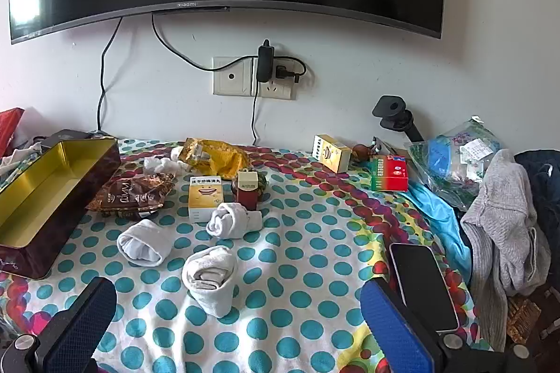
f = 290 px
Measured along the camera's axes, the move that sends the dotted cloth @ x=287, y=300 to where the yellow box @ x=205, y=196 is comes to 10 cm left, 11 cm up and 12 cm forward.
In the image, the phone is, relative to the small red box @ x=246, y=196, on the right.
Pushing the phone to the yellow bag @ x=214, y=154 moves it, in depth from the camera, farther
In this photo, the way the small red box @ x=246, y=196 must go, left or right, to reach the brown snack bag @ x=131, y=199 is left.
